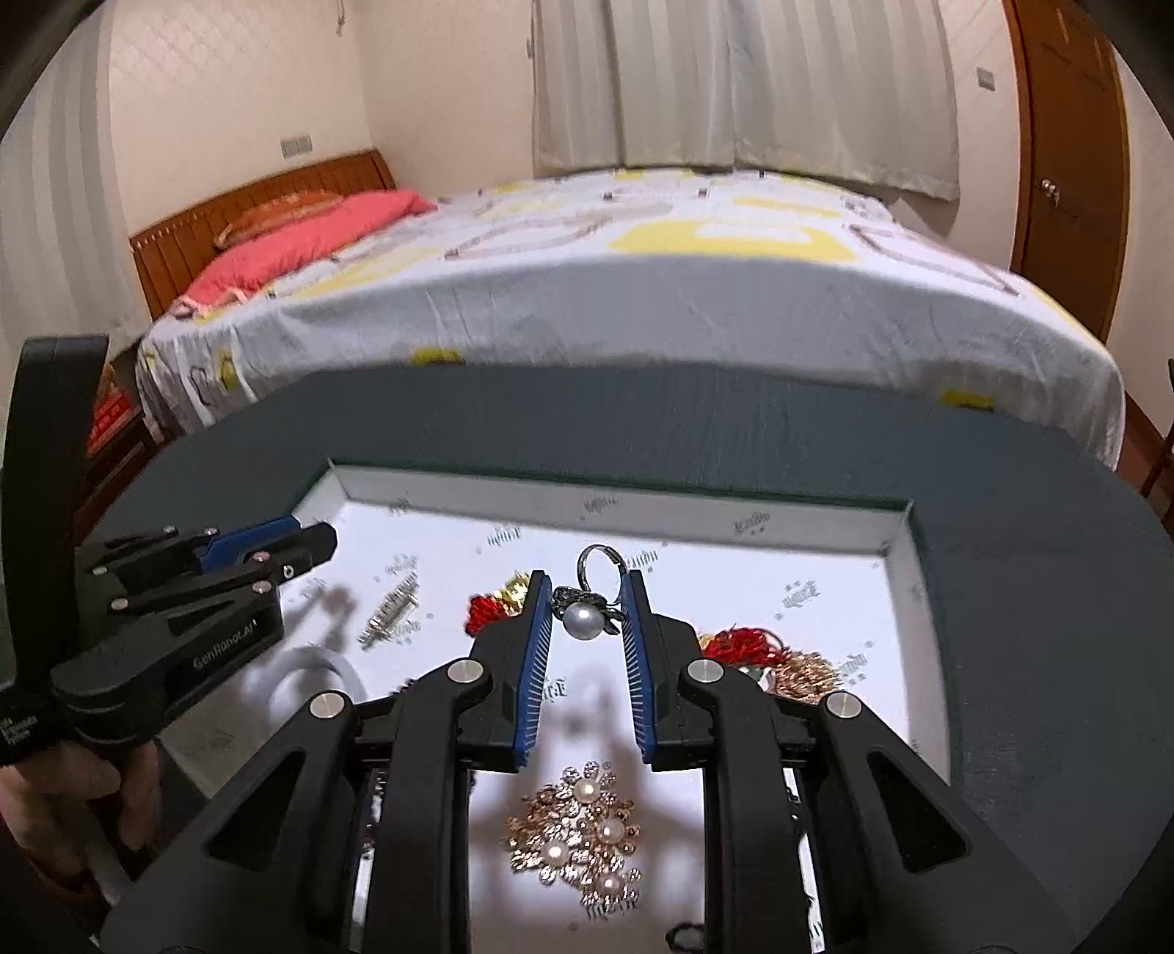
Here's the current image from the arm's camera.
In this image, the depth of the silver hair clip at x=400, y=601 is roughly 21 centimetres.
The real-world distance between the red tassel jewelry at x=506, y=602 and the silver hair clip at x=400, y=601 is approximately 6 centimetres.
